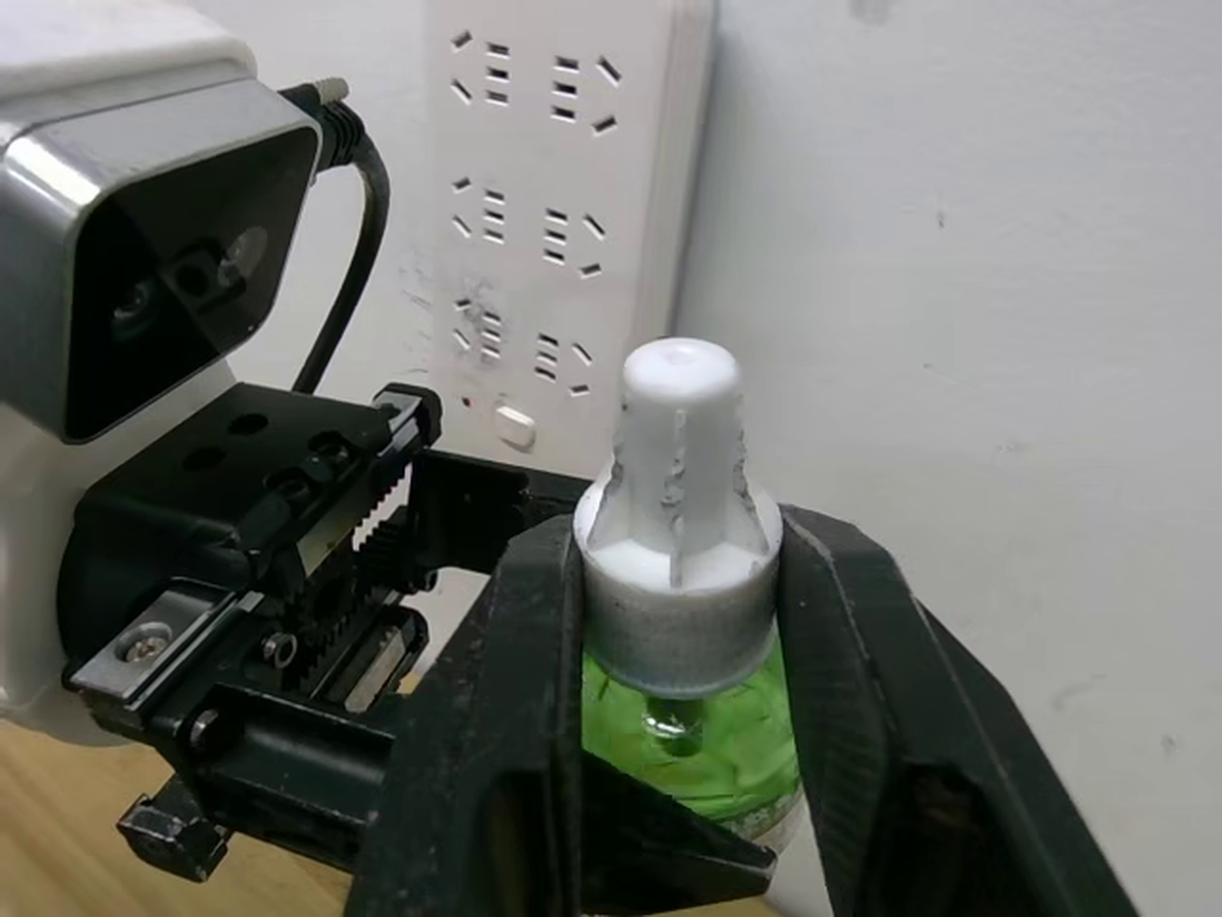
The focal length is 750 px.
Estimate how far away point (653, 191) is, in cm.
22.0
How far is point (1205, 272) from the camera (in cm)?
19.2
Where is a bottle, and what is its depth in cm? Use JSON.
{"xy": [684, 702], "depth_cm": 9.8}
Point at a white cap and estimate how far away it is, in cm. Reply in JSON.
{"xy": [676, 533], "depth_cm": 8.4}
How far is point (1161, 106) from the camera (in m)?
0.182
